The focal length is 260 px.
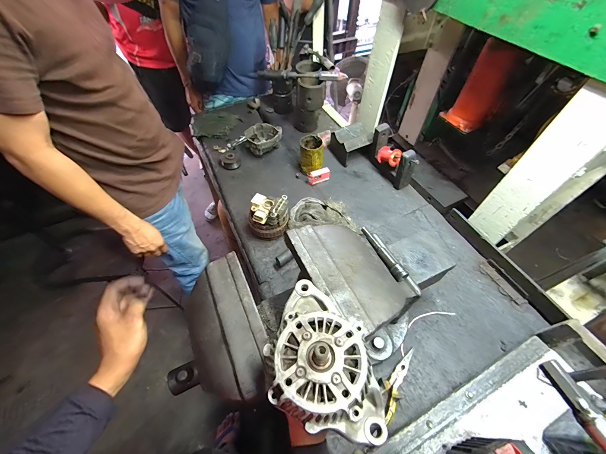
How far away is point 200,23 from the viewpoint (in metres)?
1.024

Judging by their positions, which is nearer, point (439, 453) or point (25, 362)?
point (439, 453)

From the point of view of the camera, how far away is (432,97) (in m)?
1.200

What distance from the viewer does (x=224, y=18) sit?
3.313 feet

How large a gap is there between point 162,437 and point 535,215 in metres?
1.768

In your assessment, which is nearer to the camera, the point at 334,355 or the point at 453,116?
the point at 334,355

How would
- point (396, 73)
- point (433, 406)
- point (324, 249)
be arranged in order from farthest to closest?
point (396, 73), point (433, 406), point (324, 249)

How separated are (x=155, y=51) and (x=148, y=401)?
5.669 feet

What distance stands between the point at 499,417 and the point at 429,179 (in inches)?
34.62

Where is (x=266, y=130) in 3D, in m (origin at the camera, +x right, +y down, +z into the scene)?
(-0.143, -0.380, 1.020)

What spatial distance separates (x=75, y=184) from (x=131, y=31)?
3.855 feet

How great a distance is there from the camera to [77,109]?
0.563 meters

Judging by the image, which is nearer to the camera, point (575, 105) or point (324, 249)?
point (324, 249)

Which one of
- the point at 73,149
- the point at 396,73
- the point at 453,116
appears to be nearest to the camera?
the point at 73,149

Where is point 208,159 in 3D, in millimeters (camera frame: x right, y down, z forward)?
(-366, -260, 1007)

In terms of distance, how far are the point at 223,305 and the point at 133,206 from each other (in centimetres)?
61.5

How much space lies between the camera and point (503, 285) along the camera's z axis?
669mm

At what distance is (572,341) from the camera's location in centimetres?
51.7

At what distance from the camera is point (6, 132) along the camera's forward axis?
46.1cm

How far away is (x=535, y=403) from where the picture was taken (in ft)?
1.644

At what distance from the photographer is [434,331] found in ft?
1.996

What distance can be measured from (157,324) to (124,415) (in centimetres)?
39.9

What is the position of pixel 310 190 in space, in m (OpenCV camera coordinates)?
(0.027, -0.123, 0.879)
